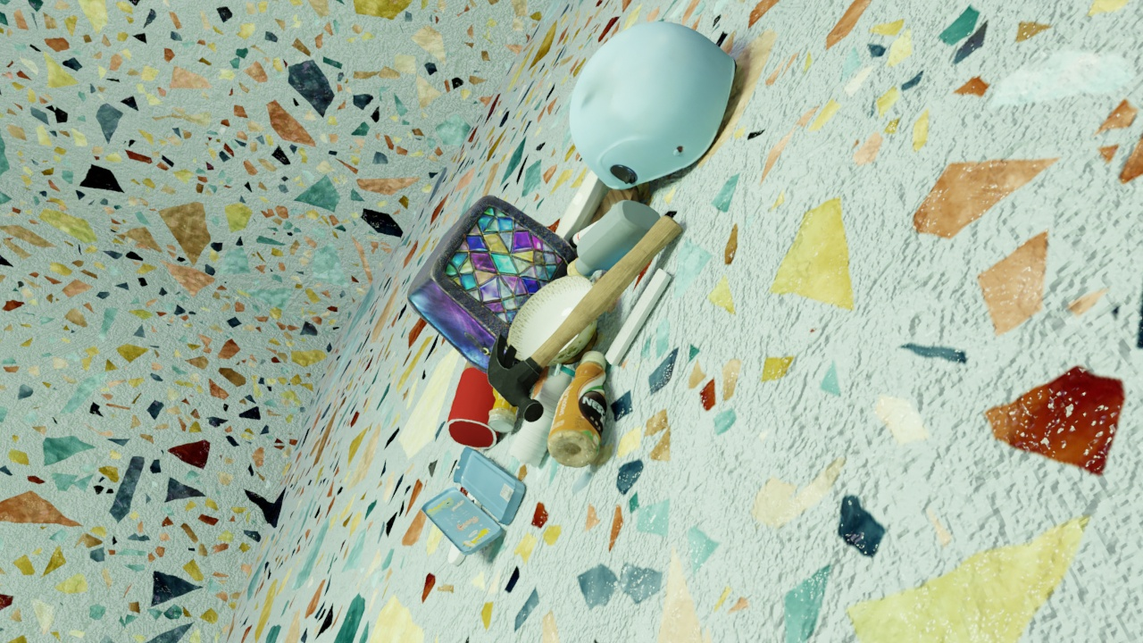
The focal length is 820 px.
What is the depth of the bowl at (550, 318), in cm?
110.7
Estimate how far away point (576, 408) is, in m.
0.947
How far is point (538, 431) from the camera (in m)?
1.055
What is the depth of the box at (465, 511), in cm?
115.3
